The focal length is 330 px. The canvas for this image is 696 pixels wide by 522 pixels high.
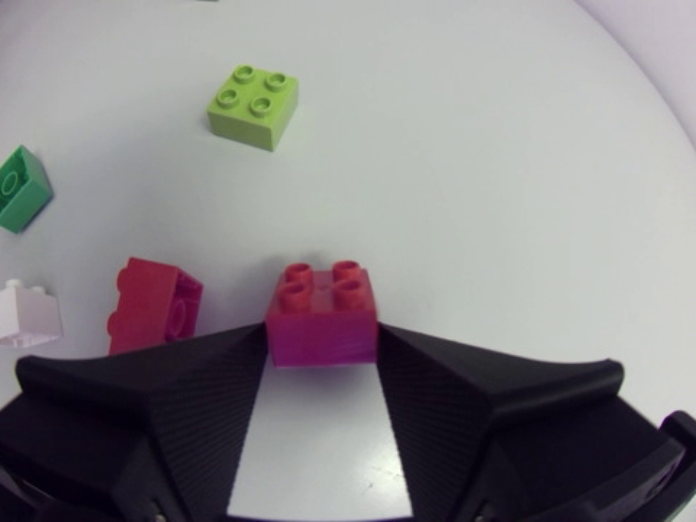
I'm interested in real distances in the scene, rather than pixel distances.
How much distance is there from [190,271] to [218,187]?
0.04 m

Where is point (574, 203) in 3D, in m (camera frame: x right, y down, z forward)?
(0.140, -0.033, 0.166)

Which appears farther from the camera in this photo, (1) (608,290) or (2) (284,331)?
(1) (608,290)

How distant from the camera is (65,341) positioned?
104 mm

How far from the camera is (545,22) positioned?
0.753 ft

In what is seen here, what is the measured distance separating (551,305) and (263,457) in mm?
152

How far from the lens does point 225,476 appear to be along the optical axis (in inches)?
3.46

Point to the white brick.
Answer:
[19,313]

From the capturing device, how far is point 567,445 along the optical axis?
0.04 meters

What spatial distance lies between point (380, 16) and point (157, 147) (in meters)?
0.17

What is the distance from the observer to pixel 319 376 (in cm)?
12.2

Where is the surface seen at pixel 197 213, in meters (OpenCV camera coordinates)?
(-0.063, -0.020, 0.129)

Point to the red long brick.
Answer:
[154, 302]

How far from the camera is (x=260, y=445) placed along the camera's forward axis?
0.365ft

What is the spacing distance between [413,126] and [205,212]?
11.0 centimetres

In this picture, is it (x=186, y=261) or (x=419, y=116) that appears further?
(x=419, y=116)

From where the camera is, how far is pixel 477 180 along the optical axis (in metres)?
0.15

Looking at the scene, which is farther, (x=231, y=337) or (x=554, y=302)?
(x=554, y=302)

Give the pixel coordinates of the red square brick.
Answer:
[325, 296]

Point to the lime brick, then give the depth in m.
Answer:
[254, 106], 0.121 m

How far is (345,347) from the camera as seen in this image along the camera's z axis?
0.402ft
